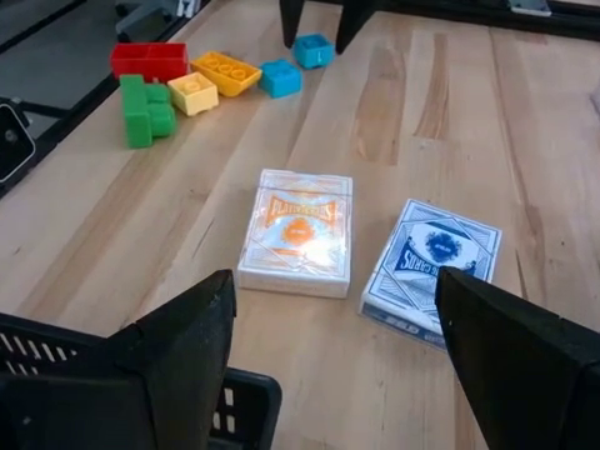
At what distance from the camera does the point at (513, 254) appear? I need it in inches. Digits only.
11.0
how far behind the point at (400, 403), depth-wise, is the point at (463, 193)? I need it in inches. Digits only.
4.2
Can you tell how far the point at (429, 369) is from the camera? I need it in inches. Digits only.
8.8
